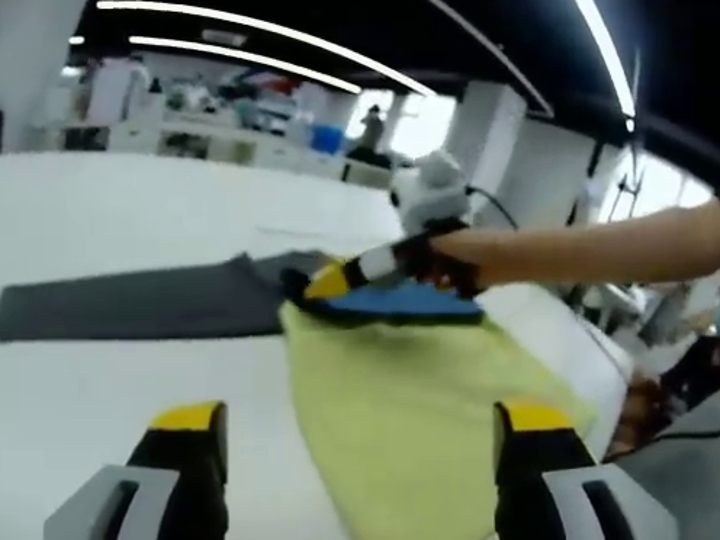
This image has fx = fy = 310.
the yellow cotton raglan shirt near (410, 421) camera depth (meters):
0.23
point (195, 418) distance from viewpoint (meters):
0.08
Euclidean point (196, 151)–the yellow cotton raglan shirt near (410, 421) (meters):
4.95
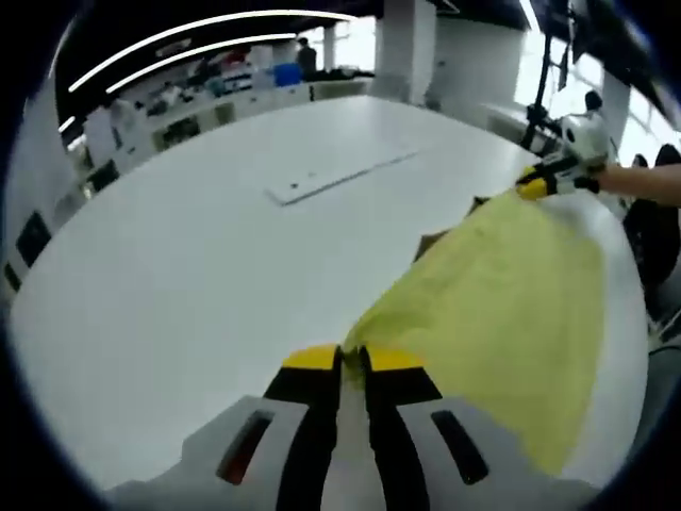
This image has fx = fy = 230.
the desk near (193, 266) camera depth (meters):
0.18
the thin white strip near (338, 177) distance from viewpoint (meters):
0.29
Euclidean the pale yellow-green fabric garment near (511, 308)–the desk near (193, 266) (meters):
0.29
